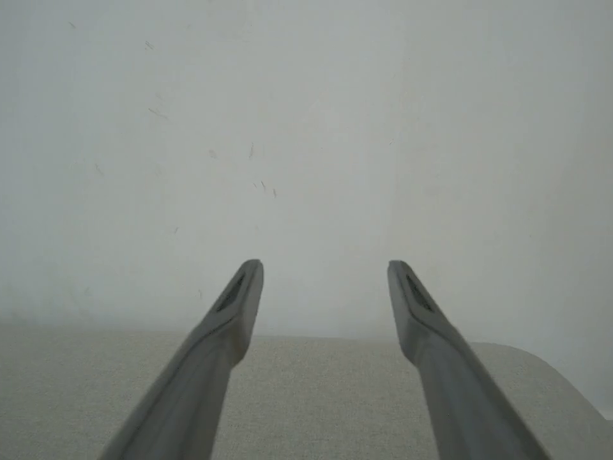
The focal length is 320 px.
[request] The spot at [410, 124] and the spot at [186, 308]: how much farther off is the second one? In centimeters, please. Roughly is fine. Write numbers in words.
[reply] sixteen centimetres
[request] From where this photo was taken, how far away is the spot at [500, 293]? In centimeters, please. Roughly is fine. Write numbers in words.
[reply] fifty-five centimetres
[request] How far is the spot at [600, 343] from where the picture was taken? In centimeters, please. Roughly is fine. Write numbers in words.
[reply] fifty-five centimetres
[request] What distance separates the spot at [523, 356] from the camera? In centimeters, please. Roughly is fine. Write numbers in words.
[reply] forty-two centimetres
[request] I'd like the distance from the camera to the spot at [184, 54]. In centimeters, please. Roughly is fine. Write numbers in words.
[reply] forty-eight centimetres
[request] How far does the spot at [434, 356] lie from the point of view of this shot? In centimeters, please. Roughly is fine. Write numbers in words.
[reply] seven centimetres
[request] The spot at [184, 54] from the spot at [500, 293], distance? In centimeters, please. Roughly is fine. Write numbers in words.
[reply] sixty-six centimetres
[request] Estimate the distance that separates the spot at [600, 343] and the spot at [186, 308]. In centimeters, please. Roughly is fine. Write numbers in words.
[reply] eighty centimetres
